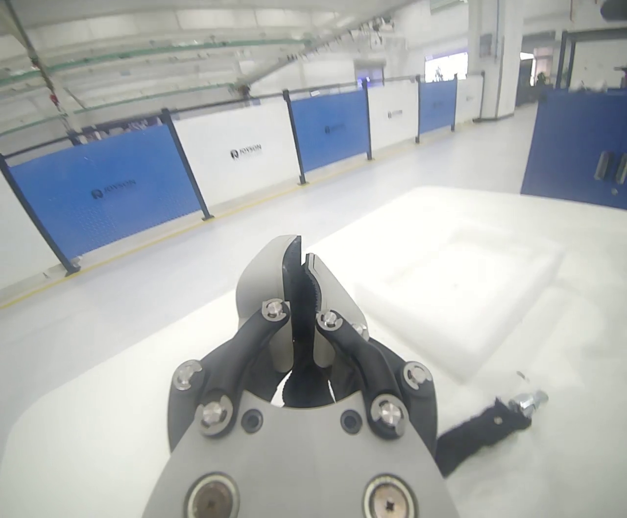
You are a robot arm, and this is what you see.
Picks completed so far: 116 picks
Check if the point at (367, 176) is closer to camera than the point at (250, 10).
yes

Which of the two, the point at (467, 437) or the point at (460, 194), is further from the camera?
the point at (460, 194)

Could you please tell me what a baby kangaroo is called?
A baby kangaroo is called a joey.

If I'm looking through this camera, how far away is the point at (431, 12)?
5.2 m

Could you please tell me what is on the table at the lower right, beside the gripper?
A black strap-like item with a metal end.

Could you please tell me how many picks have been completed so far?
116 picks.

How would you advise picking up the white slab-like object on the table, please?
Grip it gently by an edge.

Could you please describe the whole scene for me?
A grey and black robotic gripper points out over a white table in a bright indoor space. A white slab-like object and a black strap-like item with a shiny metal end lie on the table. Behind it, a row of blue and white barrier panels stands along a pale floor.

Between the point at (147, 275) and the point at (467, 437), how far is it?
2.2 m

